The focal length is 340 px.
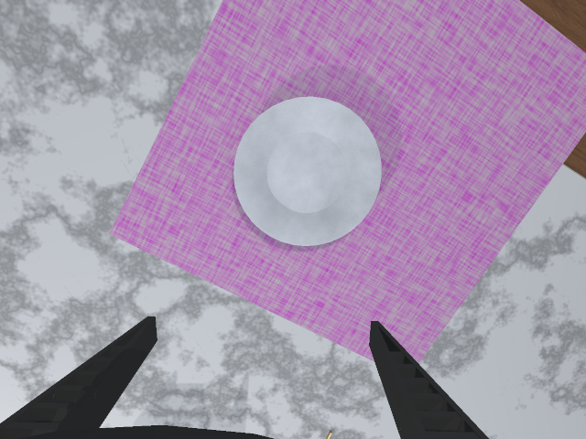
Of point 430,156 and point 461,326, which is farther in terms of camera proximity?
point 461,326

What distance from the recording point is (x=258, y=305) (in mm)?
405

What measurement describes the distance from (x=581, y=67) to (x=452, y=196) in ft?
0.628

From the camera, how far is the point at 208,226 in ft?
1.238

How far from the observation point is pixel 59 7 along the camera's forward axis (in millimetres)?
318

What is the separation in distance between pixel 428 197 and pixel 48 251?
0.429 meters

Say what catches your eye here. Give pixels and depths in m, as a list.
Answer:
- plate (308,171): 0.367 m

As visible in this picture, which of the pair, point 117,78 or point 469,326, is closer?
point 117,78

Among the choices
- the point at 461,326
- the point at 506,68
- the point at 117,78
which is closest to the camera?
the point at 117,78

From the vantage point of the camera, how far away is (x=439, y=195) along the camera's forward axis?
1.277 feet

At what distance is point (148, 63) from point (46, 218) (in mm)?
198

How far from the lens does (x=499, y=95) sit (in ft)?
1.207

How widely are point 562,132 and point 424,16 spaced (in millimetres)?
207

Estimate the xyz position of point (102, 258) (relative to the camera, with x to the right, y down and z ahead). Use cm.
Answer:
(-21.3, 4.3, 37.7)

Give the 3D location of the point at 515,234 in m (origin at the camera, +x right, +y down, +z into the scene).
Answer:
(0.269, 0.018, 0.409)

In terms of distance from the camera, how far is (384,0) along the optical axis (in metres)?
0.337

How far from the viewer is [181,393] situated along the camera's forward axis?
0.425 m

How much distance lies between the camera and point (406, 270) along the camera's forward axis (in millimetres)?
409
